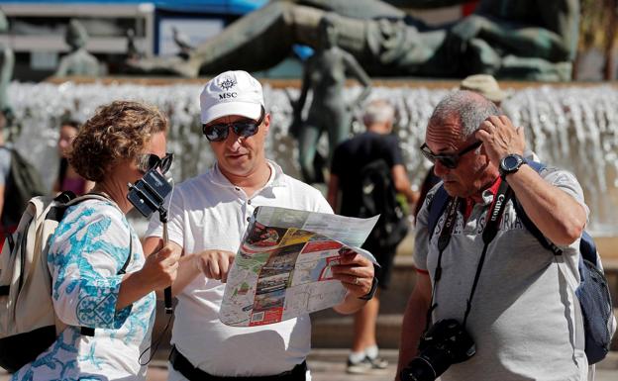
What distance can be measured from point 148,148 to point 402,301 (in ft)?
26.5

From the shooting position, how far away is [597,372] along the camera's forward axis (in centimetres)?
1215

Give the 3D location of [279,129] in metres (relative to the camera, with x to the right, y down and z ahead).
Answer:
(-0.29, -0.60, 18.45)

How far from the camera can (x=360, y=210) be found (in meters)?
12.5

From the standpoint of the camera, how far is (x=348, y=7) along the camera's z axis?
21195 mm

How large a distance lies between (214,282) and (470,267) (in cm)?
84

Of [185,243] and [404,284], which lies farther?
[404,284]

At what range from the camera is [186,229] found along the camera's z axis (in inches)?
229

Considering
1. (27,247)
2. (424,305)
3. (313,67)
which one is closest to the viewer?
(27,247)

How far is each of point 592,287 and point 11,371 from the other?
1.66 metres

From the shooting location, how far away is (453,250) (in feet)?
18.2

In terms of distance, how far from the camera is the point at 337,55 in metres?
16.4

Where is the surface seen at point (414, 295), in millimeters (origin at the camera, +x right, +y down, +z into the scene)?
(343, 341, 6118)

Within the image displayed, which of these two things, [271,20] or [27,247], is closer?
[27,247]

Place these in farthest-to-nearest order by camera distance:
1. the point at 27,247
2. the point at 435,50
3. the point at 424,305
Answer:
the point at 435,50
the point at 424,305
the point at 27,247

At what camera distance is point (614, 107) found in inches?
698

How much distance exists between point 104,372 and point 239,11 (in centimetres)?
2700

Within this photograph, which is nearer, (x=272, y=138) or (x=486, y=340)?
(x=486, y=340)

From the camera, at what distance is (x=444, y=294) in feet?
18.2

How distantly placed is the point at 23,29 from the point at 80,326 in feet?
120

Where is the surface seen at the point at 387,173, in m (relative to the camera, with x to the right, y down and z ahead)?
(0.52, -0.11, 12.47)

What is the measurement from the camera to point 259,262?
5117 mm

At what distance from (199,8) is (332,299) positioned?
25508 mm
